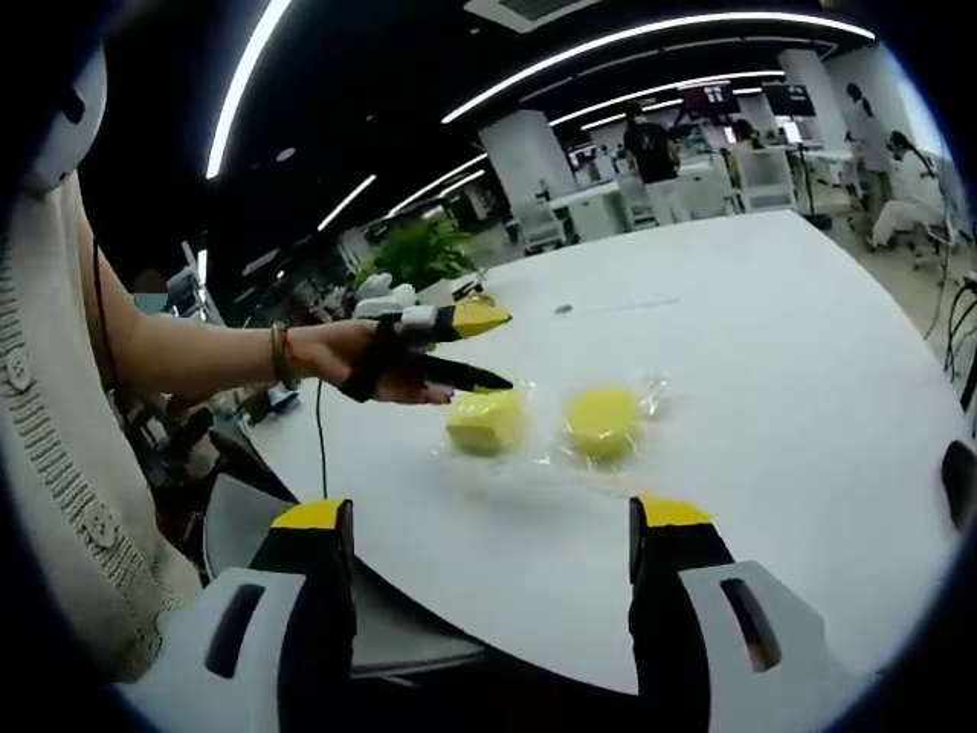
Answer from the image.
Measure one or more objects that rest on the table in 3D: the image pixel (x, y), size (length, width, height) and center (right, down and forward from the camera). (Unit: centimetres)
- yellow wrapped block: [602, 423], [8.0, 6.7, 3.8], [12.6, 6.6, 33.0] cm

